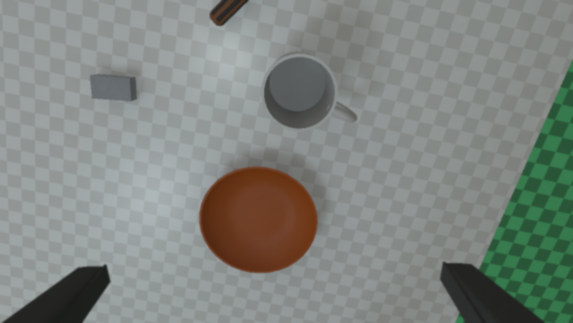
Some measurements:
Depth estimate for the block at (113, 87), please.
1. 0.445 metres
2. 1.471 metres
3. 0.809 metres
1. 0.445 metres

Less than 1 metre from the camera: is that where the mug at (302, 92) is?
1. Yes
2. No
1. Yes

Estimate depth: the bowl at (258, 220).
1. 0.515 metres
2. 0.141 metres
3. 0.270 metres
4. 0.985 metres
1. 0.515 metres

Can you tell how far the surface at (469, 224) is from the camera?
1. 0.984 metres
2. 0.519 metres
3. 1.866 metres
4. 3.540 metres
2. 0.519 metres

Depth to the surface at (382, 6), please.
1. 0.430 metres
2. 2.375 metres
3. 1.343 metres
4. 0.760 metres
1. 0.430 metres

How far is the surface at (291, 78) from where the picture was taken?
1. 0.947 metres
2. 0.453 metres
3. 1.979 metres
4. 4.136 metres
2. 0.453 metres

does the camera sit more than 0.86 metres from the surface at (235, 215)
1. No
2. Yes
1. No

